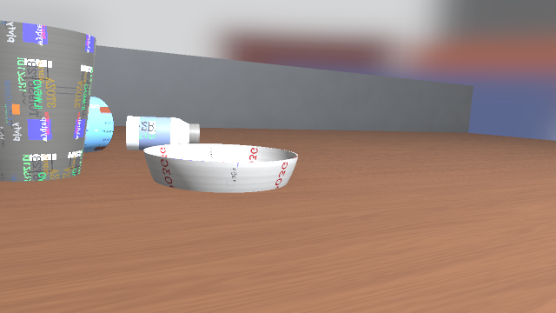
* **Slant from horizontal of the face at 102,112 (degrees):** 62
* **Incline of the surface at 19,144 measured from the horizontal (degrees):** 83
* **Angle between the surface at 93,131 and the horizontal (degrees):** 80
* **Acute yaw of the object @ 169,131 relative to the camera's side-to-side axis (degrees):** 15
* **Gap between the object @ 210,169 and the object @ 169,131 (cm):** 11.7
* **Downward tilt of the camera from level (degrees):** 7
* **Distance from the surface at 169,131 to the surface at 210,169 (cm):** 24.5
